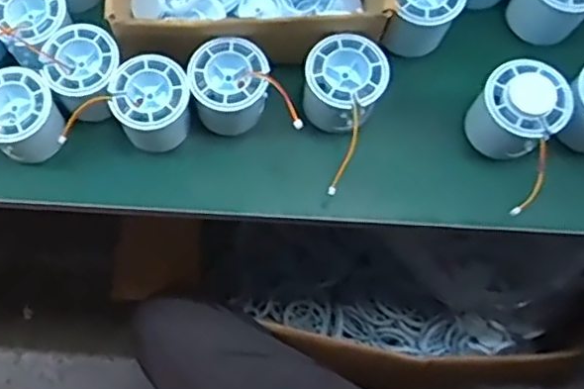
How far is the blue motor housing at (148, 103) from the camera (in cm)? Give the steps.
Edge pixels: (149, 54), (149, 153)
Physical size ~ 7.1 cm
Size in pixels = 153 - 54 = 99 px
Focal length ~ 660 px
Distance = focal length * physical size / size in pixels = 660 * 7.1 / 99 = 47.3 cm
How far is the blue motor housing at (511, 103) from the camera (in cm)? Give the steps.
Edge pixels: (467, 109), (573, 108)
Physical size ~ 7.4 cm
Size in pixels = sqrt((573 - 467)**2 + (109 - 108)**2) = 106 px
Distance = focal length * physical size / size in pixels = 660 * 7.4 / 106 = 46.1 cm
